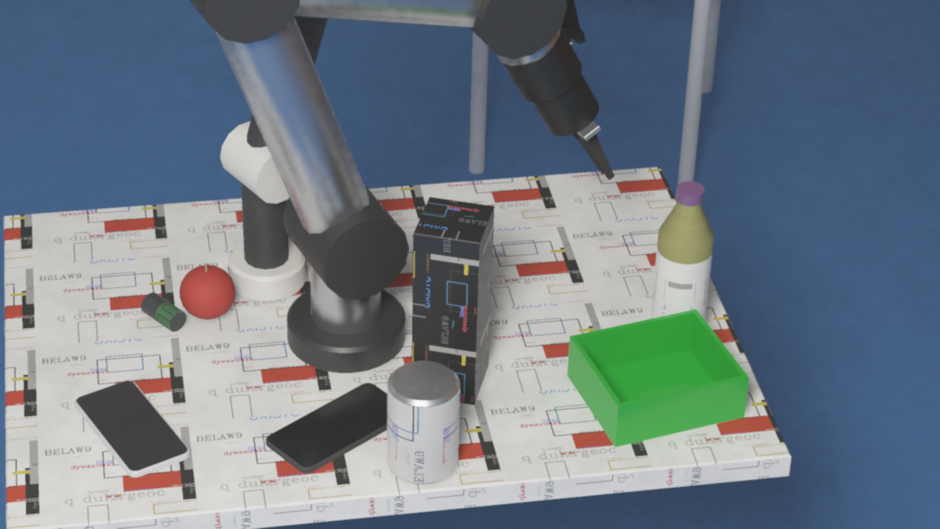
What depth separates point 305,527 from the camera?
326.2 centimetres

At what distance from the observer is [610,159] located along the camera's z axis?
161.54 inches

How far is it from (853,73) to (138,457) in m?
2.413

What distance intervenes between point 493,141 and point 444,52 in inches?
13.40

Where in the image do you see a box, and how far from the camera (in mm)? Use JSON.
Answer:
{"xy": [454, 289], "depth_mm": 2326}

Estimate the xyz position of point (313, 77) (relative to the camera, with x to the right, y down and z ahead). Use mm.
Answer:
(-158, -189, 2256)

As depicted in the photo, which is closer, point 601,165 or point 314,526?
point 601,165

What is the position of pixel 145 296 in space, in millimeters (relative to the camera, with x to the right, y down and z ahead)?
(-365, 36, 2515)

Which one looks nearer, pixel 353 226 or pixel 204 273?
pixel 353 226

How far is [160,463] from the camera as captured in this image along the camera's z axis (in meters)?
2.305

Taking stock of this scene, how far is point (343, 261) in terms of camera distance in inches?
93.08

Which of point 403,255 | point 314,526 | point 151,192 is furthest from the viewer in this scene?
point 151,192

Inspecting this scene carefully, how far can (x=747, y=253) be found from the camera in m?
3.865

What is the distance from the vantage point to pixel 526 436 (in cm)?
236.8

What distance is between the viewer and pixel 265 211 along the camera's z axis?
98.44 inches

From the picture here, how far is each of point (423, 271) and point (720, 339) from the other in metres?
0.392

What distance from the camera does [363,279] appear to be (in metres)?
2.390

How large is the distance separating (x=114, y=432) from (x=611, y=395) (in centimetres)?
52.4
